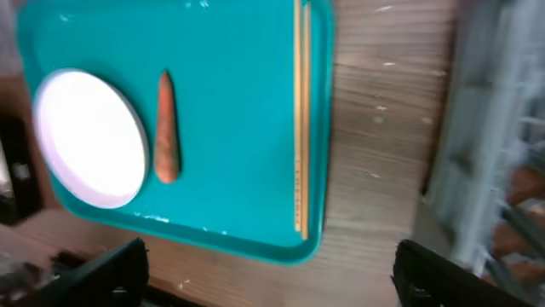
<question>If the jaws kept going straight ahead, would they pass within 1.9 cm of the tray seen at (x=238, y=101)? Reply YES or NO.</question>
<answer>NO.</answer>
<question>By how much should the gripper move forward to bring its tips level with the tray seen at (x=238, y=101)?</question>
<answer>~0.224 m.</answer>
